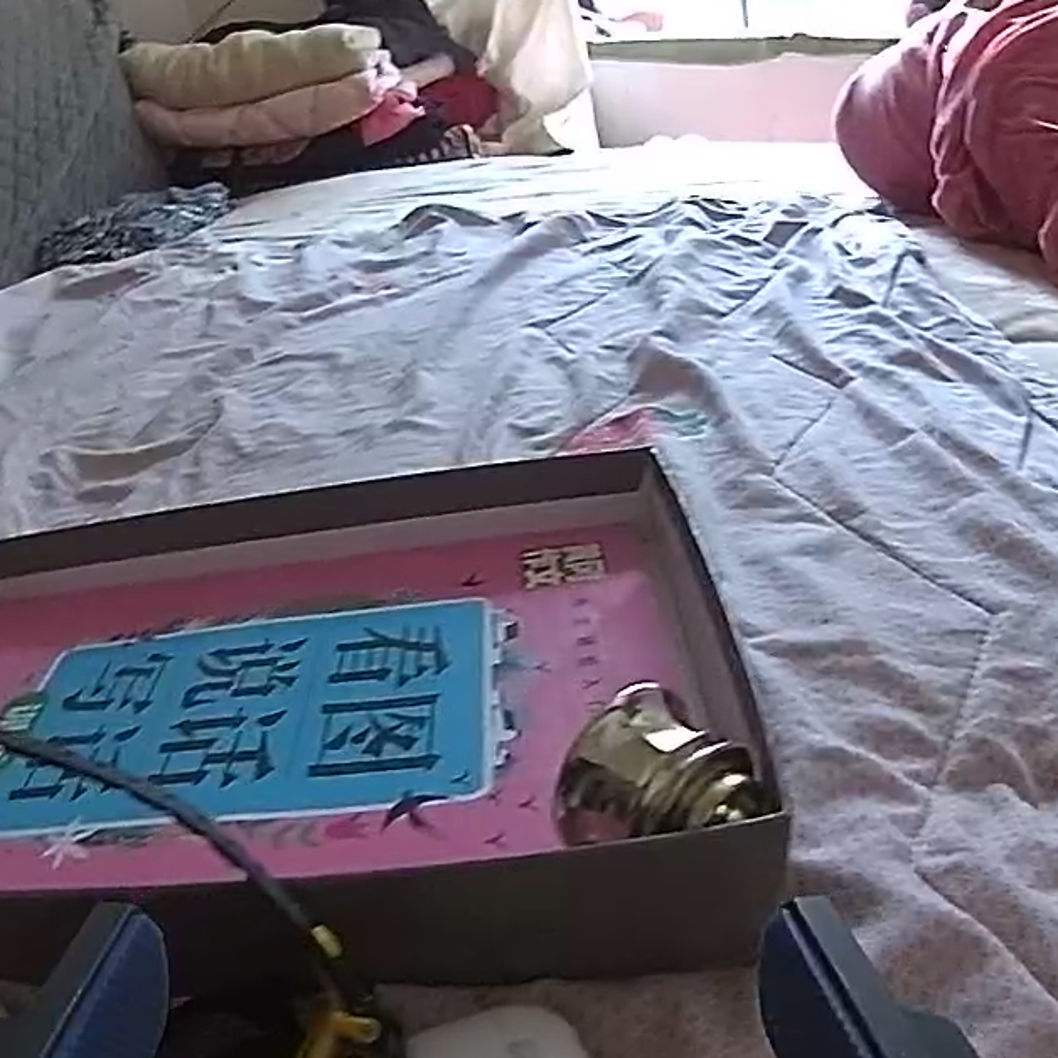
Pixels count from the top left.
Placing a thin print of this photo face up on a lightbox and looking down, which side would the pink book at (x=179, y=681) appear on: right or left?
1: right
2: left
2: left

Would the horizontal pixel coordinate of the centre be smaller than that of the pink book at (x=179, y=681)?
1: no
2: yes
1: no

